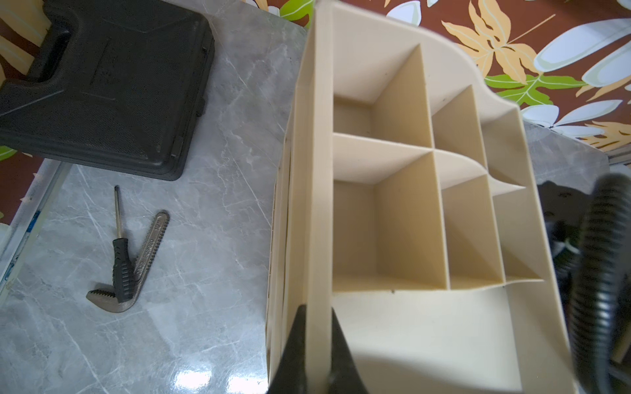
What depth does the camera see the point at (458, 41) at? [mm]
Roughly 432 mm.
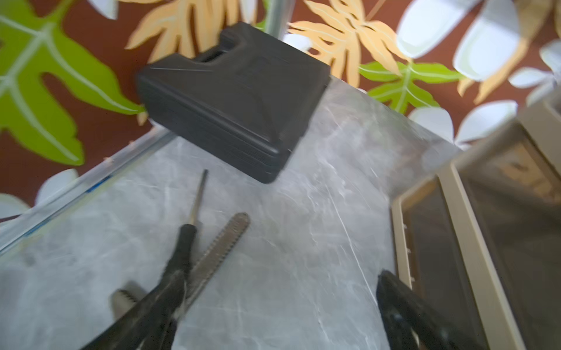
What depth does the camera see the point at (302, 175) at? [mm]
Roughly 272 mm.
